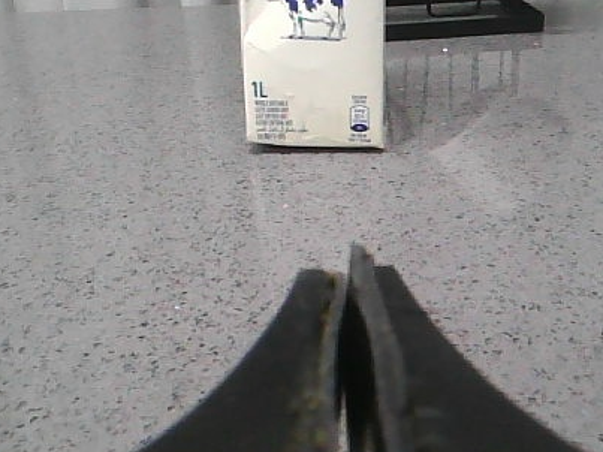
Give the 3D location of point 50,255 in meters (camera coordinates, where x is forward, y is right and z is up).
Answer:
(0.317, -0.104, -0.011)

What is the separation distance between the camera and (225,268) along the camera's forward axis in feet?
0.973

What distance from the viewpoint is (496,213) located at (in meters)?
0.320

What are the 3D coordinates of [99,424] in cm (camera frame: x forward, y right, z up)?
(22.8, -5.9, -5.7)

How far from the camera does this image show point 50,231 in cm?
33.6

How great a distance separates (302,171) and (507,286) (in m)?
0.136

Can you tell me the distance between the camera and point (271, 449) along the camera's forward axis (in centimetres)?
7.0

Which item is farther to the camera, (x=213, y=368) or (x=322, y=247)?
(x=322, y=247)

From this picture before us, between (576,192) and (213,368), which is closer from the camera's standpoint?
(213,368)

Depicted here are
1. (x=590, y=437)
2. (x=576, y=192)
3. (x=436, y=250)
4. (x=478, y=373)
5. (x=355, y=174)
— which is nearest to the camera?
(x=478, y=373)

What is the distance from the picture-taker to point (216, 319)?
10.57 inches

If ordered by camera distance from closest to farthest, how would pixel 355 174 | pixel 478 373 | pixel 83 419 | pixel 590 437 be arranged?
pixel 478 373, pixel 590 437, pixel 83 419, pixel 355 174

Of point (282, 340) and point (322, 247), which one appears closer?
point (282, 340)

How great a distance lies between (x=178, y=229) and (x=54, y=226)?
5.8 cm

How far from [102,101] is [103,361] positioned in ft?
0.914

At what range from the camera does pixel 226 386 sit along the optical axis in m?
0.083

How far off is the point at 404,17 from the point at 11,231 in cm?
43.3

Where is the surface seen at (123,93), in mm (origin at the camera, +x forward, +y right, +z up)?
(506, -122, 91)

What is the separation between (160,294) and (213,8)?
51.4 centimetres

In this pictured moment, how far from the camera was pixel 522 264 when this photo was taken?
0.283 m

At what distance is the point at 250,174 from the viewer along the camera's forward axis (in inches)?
14.71

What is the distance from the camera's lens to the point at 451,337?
0.249 meters

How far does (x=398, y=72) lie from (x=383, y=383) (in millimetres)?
447
